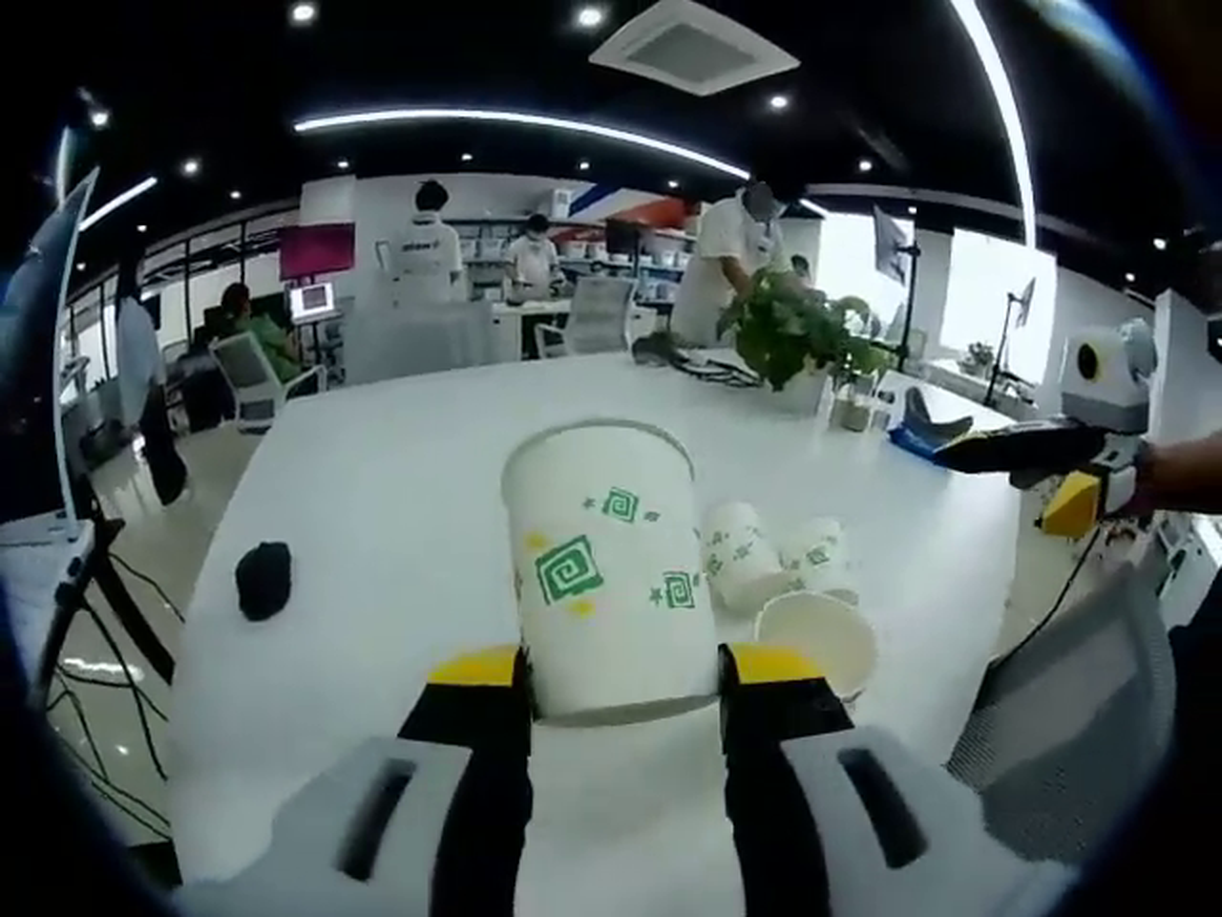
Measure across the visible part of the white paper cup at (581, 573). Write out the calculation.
True span ≈ 5.0 cm
Edges: (515, 583), (698, 557)
Span in the image = √((698 − 515)² + (583 − 557)²) = 185 px
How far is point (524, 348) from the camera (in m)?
2.922
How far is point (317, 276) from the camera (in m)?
2.071
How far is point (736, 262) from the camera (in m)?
1.350
